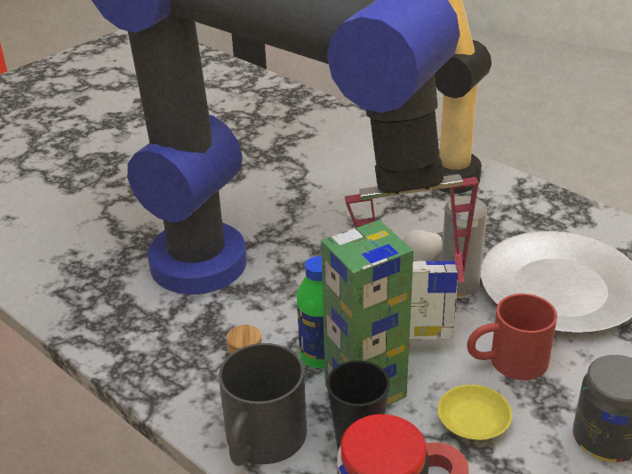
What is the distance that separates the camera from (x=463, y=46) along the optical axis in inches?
49.68

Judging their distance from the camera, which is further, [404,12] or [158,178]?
[158,178]

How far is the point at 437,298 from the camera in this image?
1.050 metres

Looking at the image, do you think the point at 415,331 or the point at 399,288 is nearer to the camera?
the point at 399,288

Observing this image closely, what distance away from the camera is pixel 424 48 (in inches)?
34.85

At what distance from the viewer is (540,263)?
1224 mm

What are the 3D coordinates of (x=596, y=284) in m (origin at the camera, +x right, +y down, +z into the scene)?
(0.377, 0.063, 1.185)

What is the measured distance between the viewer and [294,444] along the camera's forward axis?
960 millimetres

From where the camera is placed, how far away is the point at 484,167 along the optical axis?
4.725 feet

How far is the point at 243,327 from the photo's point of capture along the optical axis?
1108 mm

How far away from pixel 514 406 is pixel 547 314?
0.120 metres

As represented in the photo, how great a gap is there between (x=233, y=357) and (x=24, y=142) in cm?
77.3

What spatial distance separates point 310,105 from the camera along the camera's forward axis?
64.25 inches

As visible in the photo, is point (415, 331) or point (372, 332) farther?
point (415, 331)

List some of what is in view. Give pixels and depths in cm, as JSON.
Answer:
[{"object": "box", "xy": [368, 301], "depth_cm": 91.2}, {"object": "mug", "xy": [263, 421], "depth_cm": 91.9}, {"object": "jar", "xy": [614, 408], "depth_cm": 90.2}]

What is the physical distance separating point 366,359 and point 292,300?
24.3 centimetres

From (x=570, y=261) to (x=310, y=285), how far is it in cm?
41.5

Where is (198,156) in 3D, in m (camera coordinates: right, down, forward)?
(-0.146, -0.099, 1.105)
